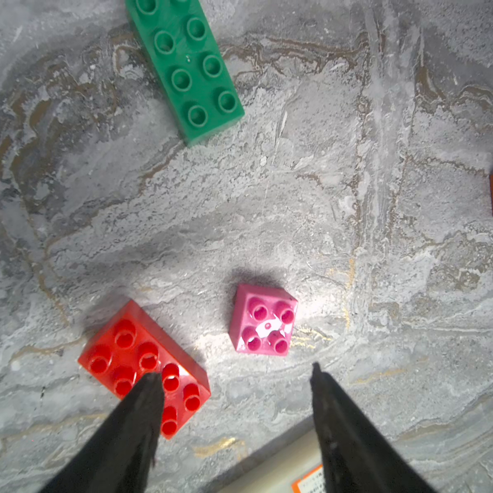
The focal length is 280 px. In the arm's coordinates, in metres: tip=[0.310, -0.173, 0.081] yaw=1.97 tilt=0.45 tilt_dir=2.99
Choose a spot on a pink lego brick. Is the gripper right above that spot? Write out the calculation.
Pink lego brick: pixel (264, 312)
Spot straight below the gripper: (208, 312)
Offset right in the picture ≈ 0.027 m
Offset up in the picture ≈ 0.006 m
Picture right, in the arm's axes = (cos(yaw), sin(yaw)) = (cos(1.97), sin(1.97)) = (-0.389, 0.921)
Picture up, in the arm's axes = (-sin(yaw), cos(yaw)) = (-0.921, -0.389)
Move = offset right × picture right + offset up × picture up = 0.027 × (-0.389, 0.921) + 0.006 × (-0.921, -0.389) = (-0.016, 0.023) m
Goal = tip + move = (0.310, -0.173) + (-0.016, 0.023) = (0.294, -0.150) m
Length of the move = √((-0.016)² + 0.023²) = 0.028 m
Lined up (within 0.02 m)? 0.028 ≥ 0.02, so no
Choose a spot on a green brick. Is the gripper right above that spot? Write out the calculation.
Green brick: pixel (171, 24)
Spot straight below the gripper: (208, 312)
Offset right in the picture ≈ -0.019 m
Offset up in the picture ≈ 0.138 m
Picture right, in the arm's axes = (cos(yaw), sin(yaw)) = (cos(1.97), sin(1.97)) = (-0.389, 0.921)
Picture up, in the arm's axes = (-sin(yaw), cos(yaw)) = (-0.921, -0.389)
Move = offset right × picture right + offset up × picture up = -0.019 × (-0.389, 0.921) + 0.138 × (-0.921, -0.389) = (-0.120, -0.071) m
Goal = tip + move = (0.310, -0.173) + (-0.120, -0.071) = (0.190, -0.244) m
Length of the move = √((-0.120)² + (-0.071)²) = 0.139 m
Lined up (within 0.02 m)? 0.139 ≥ 0.02, so no
